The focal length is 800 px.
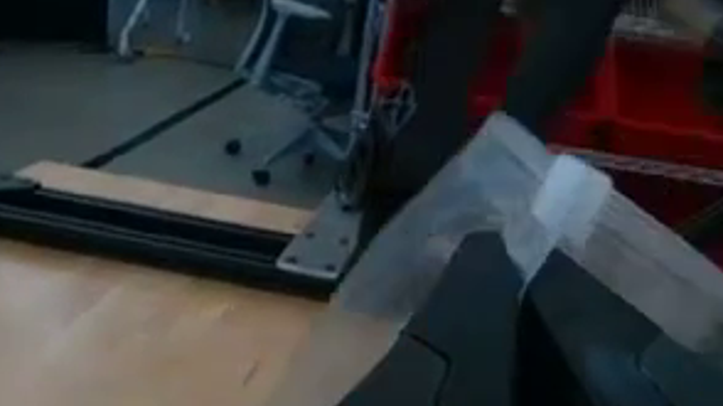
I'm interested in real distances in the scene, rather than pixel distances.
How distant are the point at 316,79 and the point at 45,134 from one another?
109.8 centimetres

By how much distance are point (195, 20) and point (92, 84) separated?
104.8 cm

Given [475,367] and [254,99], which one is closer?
[475,367]

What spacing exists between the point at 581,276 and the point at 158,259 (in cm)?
59.7

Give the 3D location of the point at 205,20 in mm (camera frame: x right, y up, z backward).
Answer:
(-946, 1115, -4881)

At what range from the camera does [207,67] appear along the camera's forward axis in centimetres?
471.3

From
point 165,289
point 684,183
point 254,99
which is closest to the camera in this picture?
point 165,289

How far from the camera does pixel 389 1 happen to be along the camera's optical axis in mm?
1860

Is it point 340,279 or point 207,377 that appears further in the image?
point 340,279

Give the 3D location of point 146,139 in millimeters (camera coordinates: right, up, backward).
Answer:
(-877, 268, -3348)

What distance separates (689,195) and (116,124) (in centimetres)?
240.7

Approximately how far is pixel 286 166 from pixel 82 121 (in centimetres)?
90.2

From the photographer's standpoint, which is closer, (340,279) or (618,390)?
(618,390)

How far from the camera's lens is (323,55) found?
10.049ft

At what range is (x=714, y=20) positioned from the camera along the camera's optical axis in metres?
0.179

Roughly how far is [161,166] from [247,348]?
8.616 feet

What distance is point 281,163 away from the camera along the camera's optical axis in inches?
129.86

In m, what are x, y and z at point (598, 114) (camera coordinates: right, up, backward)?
(0.601, 0.223, -1.960)

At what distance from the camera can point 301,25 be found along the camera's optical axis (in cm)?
303.4

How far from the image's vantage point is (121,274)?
2.103ft

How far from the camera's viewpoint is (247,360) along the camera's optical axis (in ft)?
1.794

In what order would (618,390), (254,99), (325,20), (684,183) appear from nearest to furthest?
(618,390)
(684,183)
(325,20)
(254,99)

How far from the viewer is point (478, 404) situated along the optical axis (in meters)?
0.062
